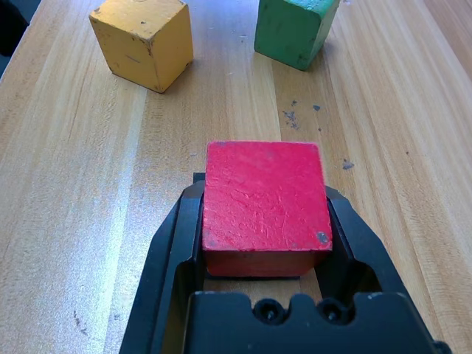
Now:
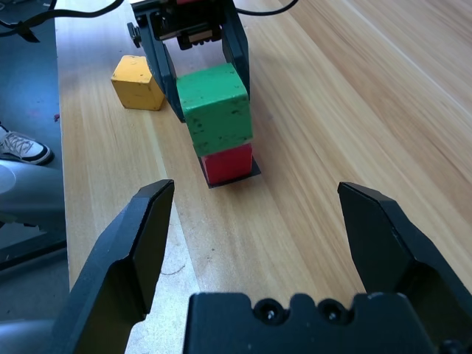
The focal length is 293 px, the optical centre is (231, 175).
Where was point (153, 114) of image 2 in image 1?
[151, 96]
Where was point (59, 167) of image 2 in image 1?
hidden
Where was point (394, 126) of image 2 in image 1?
out of view
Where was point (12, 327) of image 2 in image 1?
out of view
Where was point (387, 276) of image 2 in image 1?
on the gripper
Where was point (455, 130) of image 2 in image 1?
out of view
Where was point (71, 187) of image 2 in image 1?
out of view
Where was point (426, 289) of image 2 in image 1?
on the gripper
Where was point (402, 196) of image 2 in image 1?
out of view
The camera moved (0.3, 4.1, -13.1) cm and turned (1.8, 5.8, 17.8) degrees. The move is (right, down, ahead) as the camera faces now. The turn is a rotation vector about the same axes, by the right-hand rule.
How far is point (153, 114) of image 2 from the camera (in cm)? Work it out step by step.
Same point in image 1: (151, 96)
Lens distortion: small
With the camera's turn undone = (151, 96) rotated by (-1.8, -5.8, -17.8) degrees = (99, 137)
Shift in x = 99 - 153 = -54 px
Pixels from centre = 99 - 231 = -132 px
Depth = (focal length * move right - pixels from centre * move ahead) / shift = (293 * 0.3 - (-132) * (-13.1)) / (-54) = (87.9 - 1729.2) / (-54) = -1641.3 / (-54) = 30.4 cm
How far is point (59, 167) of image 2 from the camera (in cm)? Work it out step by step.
Same point in image 1: hidden, so can't triangulate
Depth by eye: about 116.9 cm
